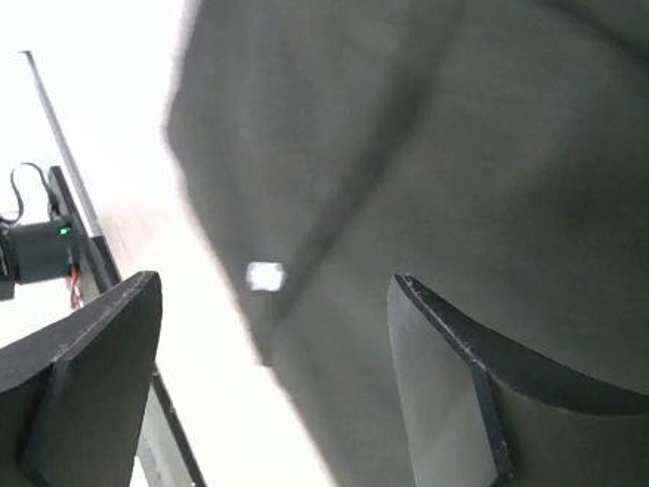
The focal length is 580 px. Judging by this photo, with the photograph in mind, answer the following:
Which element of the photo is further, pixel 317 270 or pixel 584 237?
pixel 317 270

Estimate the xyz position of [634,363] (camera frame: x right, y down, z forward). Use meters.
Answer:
(0.075, 0.029, 0.147)

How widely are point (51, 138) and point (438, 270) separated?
571mm

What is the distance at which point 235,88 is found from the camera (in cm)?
28.5

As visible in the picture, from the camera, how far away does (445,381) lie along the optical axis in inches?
3.95

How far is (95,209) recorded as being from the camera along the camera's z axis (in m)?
0.538

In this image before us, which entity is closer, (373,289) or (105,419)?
(105,419)

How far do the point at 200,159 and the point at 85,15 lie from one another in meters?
0.243

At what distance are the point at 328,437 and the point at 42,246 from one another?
40.7 cm

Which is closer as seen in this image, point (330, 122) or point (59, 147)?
point (330, 122)

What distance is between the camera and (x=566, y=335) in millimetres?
161

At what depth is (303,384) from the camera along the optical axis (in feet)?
0.924

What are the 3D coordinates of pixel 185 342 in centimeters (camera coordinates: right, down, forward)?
(-9.7, 6.9, 40.0)

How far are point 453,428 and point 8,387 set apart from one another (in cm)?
6.8

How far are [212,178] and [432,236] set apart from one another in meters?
0.165

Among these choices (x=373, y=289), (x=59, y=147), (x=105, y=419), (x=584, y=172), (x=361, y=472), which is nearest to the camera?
(x=105, y=419)

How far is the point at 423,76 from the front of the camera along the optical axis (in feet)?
0.616

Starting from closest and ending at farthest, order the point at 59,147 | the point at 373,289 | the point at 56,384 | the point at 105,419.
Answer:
the point at 56,384 → the point at 105,419 → the point at 373,289 → the point at 59,147

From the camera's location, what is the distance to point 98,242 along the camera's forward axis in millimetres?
539

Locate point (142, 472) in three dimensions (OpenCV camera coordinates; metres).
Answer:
(-0.168, 0.211, 0.531)

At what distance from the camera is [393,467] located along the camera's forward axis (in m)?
0.237

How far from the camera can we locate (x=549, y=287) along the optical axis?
0.162 m

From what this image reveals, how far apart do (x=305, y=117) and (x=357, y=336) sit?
93 millimetres
